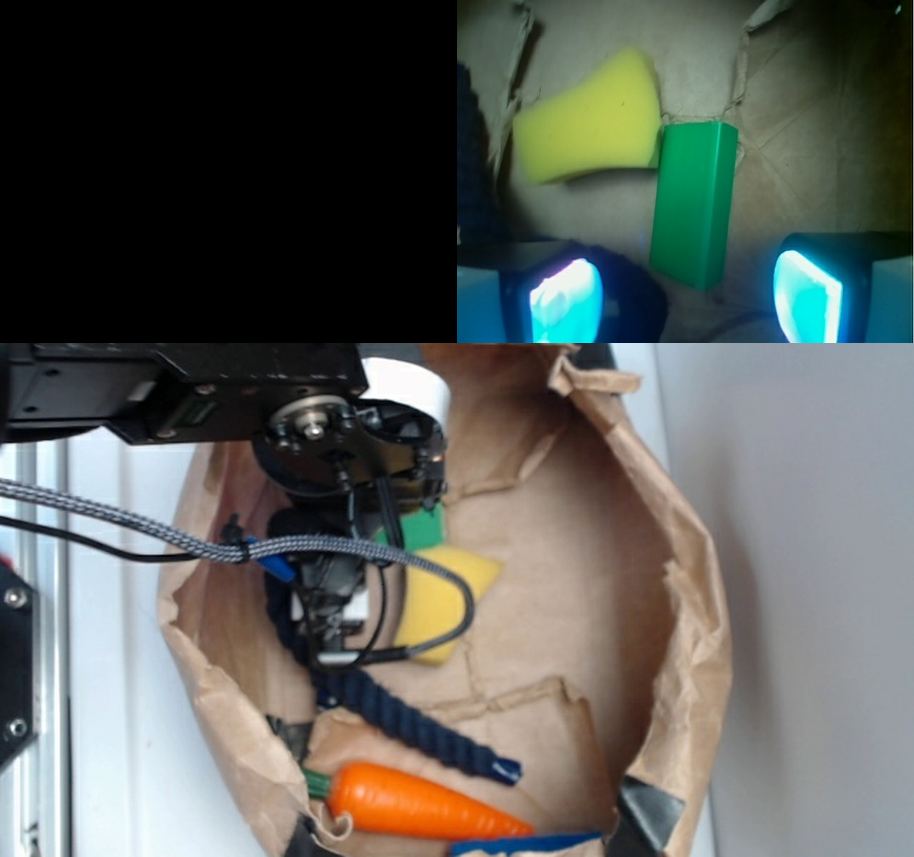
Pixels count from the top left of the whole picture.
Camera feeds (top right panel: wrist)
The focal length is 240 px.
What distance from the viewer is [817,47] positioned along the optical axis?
0.102m

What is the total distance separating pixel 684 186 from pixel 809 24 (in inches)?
3.69

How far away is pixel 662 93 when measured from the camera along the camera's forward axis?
0.108m

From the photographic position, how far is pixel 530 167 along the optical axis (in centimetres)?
8.2

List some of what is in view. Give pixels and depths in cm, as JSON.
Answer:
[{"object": "yellow sponge", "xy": [589, 121], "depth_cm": 8.2}]

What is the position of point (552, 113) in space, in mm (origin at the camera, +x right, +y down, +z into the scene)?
(-43, -22, 82)

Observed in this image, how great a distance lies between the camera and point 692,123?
0.295 feet

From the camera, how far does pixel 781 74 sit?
0.103 meters

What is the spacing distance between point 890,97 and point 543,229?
16.7 cm

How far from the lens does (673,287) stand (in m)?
0.105

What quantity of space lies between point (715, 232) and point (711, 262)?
11 mm

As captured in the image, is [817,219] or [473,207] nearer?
[473,207]

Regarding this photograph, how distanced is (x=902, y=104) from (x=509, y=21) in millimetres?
184

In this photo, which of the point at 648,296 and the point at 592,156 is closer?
the point at 592,156

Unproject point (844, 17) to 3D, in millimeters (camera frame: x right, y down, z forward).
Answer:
(79, -73, 98)

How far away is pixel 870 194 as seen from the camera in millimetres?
98

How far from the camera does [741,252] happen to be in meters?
0.104
